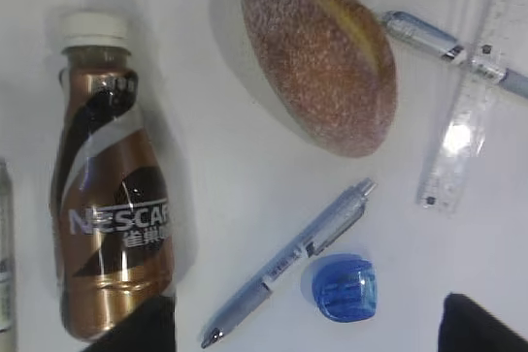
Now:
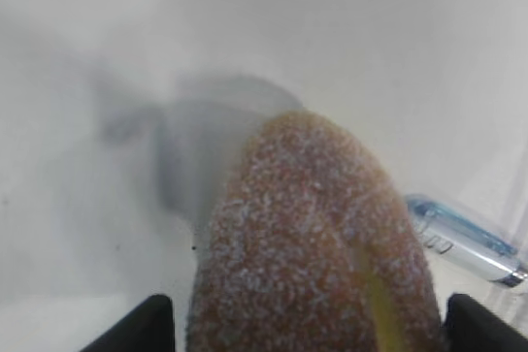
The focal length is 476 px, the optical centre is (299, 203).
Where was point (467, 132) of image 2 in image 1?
out of view
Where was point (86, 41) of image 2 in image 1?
out of view
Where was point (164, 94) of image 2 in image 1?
out of view
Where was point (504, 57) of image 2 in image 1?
out of view
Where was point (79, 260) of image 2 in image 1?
[228, 49]
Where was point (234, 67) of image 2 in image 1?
out of view
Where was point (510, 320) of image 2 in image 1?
[458, 82]
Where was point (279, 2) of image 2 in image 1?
out of view
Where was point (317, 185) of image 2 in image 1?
out of view
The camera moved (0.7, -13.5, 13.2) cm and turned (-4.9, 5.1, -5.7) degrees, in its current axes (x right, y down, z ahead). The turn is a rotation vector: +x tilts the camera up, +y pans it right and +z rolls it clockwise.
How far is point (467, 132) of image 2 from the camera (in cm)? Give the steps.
In image 1: out of view, so can't triangulate
Estimated depth ≈ 15.2 cm
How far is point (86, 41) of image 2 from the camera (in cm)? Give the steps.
In image 1: out of view, so can't triangulate
Estimated depth ≈ 12.2 cm
